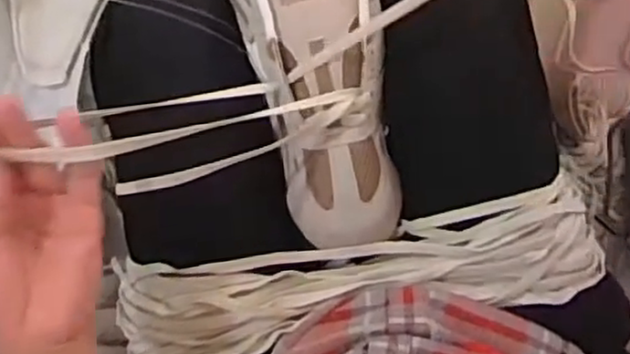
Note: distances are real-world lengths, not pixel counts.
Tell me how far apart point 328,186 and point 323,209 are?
18 mm

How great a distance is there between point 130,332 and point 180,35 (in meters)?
0.254

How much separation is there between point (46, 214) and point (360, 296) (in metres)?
0.201

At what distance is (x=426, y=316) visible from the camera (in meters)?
0.451

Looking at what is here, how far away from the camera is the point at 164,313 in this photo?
1.591 feet

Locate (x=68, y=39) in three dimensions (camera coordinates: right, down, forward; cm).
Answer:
(-20.3, -11.4, 58.8)

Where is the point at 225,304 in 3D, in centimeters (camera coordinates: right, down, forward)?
(-5.9, 8.5, 48.0)

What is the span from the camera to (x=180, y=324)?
0.479 m

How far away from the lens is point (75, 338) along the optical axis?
1.220ft

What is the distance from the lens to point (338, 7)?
46.8 cm

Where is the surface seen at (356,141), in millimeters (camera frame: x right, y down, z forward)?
(30, -25, 493)

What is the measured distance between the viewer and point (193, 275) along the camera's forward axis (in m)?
0.494

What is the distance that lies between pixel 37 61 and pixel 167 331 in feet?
0.858

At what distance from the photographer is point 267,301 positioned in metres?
0.490

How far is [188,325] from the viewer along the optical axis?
0.479 m

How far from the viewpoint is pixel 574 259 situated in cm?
49.2
